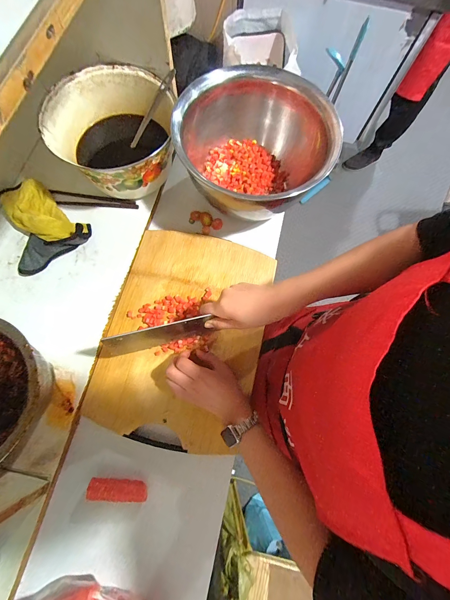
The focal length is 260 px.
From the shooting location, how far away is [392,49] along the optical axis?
3.570ft

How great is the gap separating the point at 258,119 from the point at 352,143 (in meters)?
1.447

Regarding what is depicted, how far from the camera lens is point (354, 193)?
173.0 centimetres

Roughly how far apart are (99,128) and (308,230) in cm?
131.4

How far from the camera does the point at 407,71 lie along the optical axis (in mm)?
1223

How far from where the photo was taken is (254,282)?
1.670ft

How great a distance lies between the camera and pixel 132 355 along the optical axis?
459 mm

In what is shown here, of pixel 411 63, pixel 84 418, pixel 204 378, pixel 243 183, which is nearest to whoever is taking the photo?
pixel 204 378

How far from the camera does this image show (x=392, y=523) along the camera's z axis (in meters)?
0.159

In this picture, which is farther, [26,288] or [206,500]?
[26,288]

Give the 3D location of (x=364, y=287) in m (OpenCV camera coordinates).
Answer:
(0.184, -0.016, 0.342)

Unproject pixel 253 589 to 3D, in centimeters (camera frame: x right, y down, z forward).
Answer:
(8.1, 83.8, 75.0)

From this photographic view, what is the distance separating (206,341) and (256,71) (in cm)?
50.7

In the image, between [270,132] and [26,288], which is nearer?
[26,288]

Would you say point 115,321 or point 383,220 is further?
point 383,220

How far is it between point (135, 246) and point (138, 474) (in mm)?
407

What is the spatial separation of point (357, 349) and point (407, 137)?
7.346 ft

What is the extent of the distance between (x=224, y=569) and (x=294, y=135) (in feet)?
3.897

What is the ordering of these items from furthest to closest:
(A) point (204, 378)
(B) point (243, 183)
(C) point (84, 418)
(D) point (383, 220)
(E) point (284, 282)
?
(D) point (383, 220), (B) point (243, 183), (C) point (84, 418), (A) point (204, 378), (E) point (284, 282)

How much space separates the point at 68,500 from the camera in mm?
411

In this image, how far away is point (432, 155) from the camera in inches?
73.13

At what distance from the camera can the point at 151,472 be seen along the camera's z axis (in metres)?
0.434

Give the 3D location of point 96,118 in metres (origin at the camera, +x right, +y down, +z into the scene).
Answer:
(-0.257, -0.363, 0.518)
